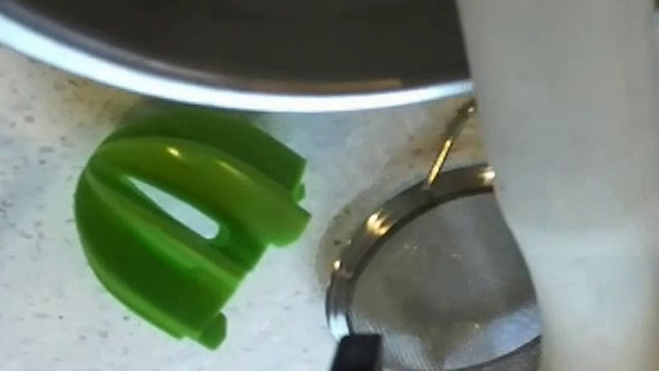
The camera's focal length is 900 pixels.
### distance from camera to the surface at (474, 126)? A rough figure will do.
28 centimeters

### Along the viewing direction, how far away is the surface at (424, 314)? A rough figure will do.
31 centimeters

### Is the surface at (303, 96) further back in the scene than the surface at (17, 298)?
No

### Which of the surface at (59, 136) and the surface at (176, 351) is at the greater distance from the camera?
The surface at (176, 351)

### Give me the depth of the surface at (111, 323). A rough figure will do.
31 centimeters

